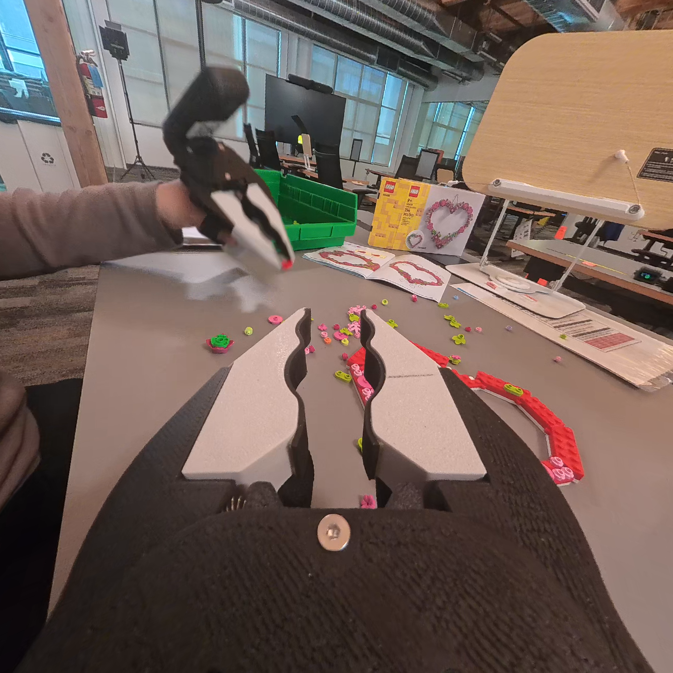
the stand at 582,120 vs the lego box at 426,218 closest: The stand.
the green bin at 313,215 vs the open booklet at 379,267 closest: The open booklet.
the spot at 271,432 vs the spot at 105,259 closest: The spot at 271,432.
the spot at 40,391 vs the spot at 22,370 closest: The spot at 40,391.
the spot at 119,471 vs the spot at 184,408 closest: The spot at 184,408.
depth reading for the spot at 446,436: 7.2 cm.
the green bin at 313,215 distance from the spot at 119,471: 61.5 cm.
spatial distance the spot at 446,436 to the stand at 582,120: 62.0 cm.
